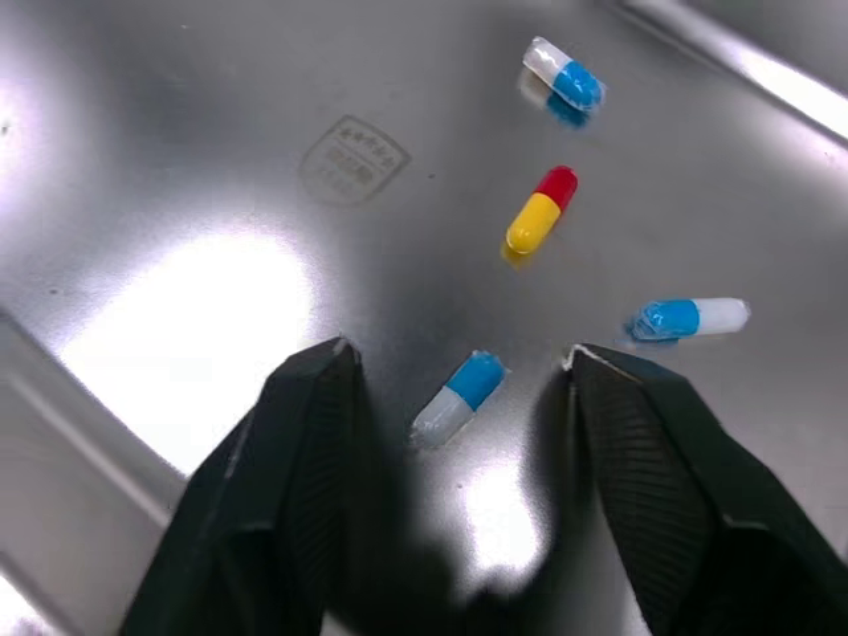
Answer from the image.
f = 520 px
Holding the camera still, in which sideways direction must the blue-white capsule @ 566,76 be moved to be centred in the image? left
To get the blue-white capsule @ 566,76 onto the red-and-yellow capsule @ 554,191, is the required image direction down or up? down
Which lateral direction should the red-and-yellow capsule @ 554,191 be displaced in so that it is horizontally centred in the frame, the camera remaining stationary? left
